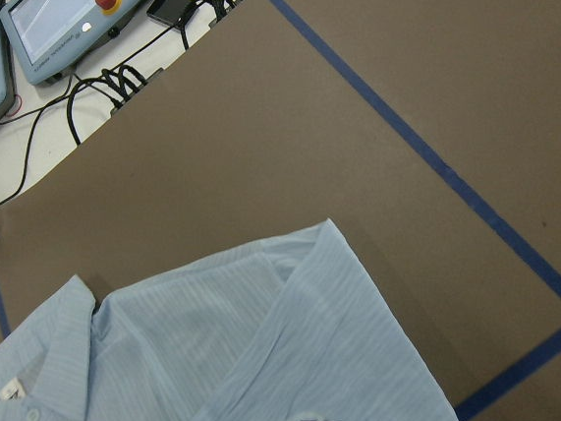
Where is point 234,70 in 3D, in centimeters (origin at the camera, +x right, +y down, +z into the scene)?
(-4.3, -13.2, 42.5)

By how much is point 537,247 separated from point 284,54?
0.854ft

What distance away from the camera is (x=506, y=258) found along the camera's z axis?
293 millimetres

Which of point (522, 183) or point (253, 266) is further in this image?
point (253, 266)

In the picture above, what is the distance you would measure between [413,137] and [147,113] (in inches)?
10.07

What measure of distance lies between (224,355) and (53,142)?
0.452 meters

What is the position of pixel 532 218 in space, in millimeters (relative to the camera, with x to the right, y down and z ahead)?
(164, 5, 295)

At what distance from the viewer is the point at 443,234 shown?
311mm

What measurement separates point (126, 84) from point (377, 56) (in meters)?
0.335

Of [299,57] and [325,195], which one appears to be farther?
[299,57]

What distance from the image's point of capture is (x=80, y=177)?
44.8cm

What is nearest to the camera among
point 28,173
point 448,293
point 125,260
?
point 448,293

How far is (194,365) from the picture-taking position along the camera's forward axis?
0.342 meters

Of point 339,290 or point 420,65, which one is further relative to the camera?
point 420,65

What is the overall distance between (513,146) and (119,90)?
0.444m

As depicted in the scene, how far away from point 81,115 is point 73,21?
148 mm

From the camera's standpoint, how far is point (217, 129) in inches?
16.11

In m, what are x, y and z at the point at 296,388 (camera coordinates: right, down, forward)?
(0.011, 0.119, 0.308)

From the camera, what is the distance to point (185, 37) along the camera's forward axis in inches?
22.18

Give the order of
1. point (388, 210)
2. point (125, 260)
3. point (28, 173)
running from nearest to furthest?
point (388, 210)
point (125, 260)
point (28, 173)

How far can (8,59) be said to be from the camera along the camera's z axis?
2.333 ft

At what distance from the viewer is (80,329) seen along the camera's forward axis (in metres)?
0.387

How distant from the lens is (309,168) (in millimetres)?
364
